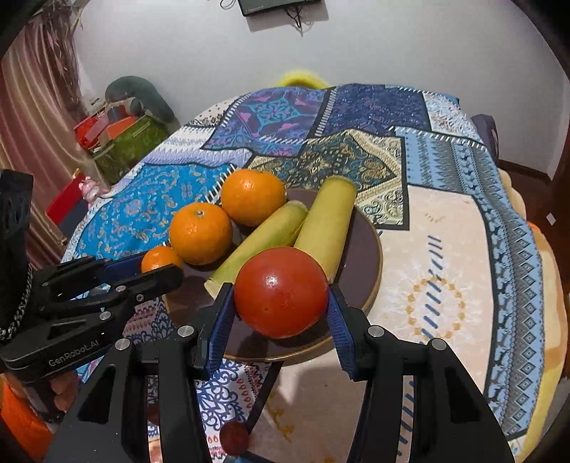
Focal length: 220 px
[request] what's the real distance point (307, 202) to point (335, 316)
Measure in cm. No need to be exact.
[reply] ~15 cm
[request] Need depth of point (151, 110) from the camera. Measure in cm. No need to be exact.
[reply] ~113 cm
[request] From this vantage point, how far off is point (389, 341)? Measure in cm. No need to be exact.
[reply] ~7 cm
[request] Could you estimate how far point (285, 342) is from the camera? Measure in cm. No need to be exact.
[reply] ~13 cm
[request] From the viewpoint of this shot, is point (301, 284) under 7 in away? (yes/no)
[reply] Yes
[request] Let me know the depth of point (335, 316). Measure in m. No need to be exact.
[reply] ~0.09 m
